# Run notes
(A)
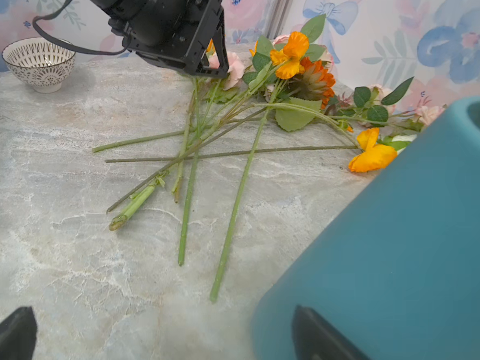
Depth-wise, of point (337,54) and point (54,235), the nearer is point (54,235).
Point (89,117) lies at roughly 386 millimetres from the camera.
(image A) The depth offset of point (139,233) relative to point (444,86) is -302 millimetres.
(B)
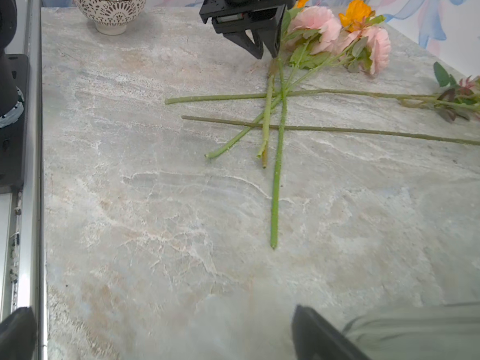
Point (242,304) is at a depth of 221 millimetres.
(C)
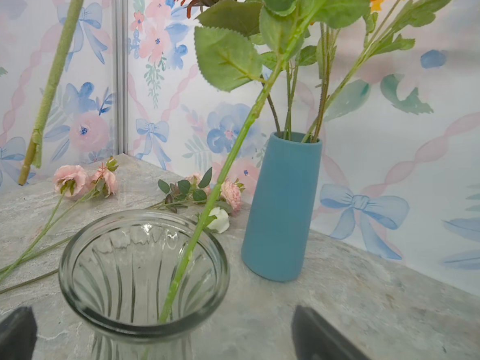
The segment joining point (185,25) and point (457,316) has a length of 736 millimetres.
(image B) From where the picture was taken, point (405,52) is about 611 millimetres away.
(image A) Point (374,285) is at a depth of 152 millimetres.
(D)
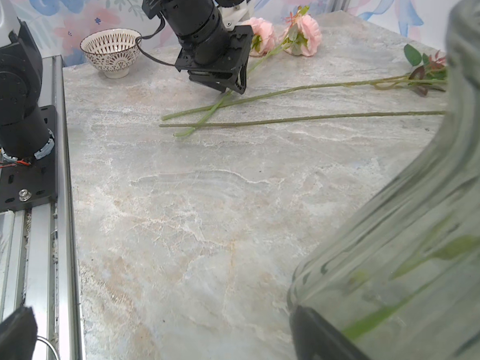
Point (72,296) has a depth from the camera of 226 millimetres.
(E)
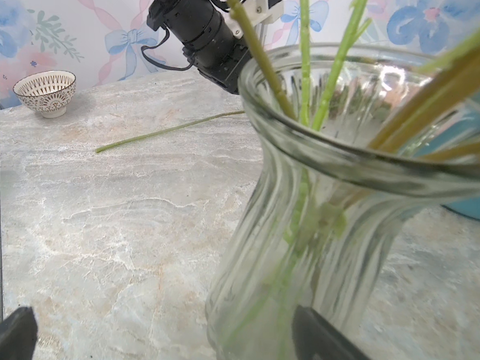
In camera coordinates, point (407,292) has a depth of 321 millimetres.
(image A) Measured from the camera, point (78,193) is 295 millimetres away.
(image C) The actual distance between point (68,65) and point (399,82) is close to 737 millimetres.
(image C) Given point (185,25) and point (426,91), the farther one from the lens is point (185,25).
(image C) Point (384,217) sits 627 millimetres from the camera.
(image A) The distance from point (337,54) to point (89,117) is 582 millimetres.
